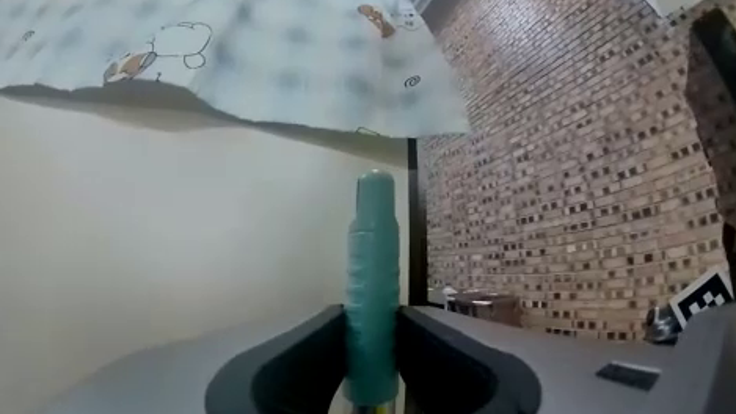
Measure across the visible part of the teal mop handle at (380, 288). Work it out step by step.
Actual span ~ 2.2 cm
Edges: (347, 288), (399, 288)
Span in pixels = 399 - 347 = 52 px
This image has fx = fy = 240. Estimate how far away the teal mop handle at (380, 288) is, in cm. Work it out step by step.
Distance from the camera = focal length * actual span / span in pixels = 240 * 2.2 / 52 = 10.2 cm
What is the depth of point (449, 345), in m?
0.065
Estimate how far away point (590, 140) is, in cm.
123.2
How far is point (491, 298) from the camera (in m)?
1.402
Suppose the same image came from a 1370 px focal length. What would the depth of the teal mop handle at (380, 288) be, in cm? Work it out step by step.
Distance from the camera = focal length * actual span / span in pixels = 1370 * 2.2 / 52 = 58.0 cm
